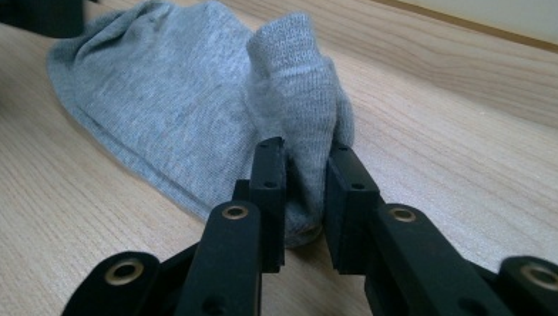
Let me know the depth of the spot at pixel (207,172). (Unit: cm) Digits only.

10.3

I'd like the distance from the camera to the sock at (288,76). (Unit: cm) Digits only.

8.2

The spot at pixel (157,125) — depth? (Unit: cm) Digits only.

12.1

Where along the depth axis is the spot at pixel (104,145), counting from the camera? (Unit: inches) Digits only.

5.2

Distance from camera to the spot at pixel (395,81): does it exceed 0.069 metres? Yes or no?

yes

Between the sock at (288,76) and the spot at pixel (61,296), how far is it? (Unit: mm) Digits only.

107

